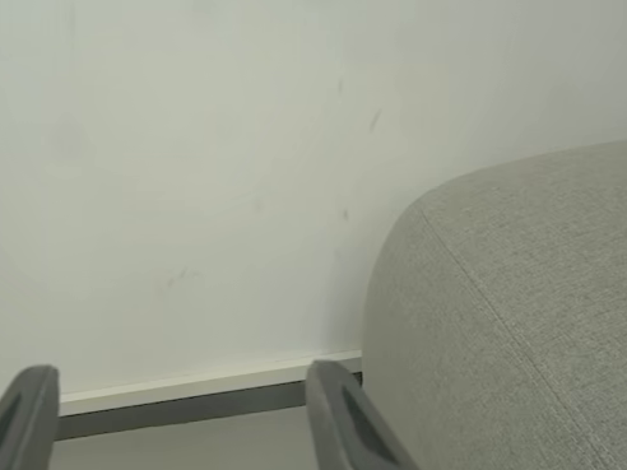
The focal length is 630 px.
The point at (532, 263) is how far from the camera? Give it in mm. Digits only. Answer: 406
What distance separates the point at (151, 152) from the camera? Give it in mm. Digits only. Answer: 588
Tell me how far into the scene the point at (613, 3) sits, measured from the camera. Give it in mm. Digits only. Answer: 618
Given 2000 mm, is the point at (199, 292) nearer the camera than that? Answer: yes
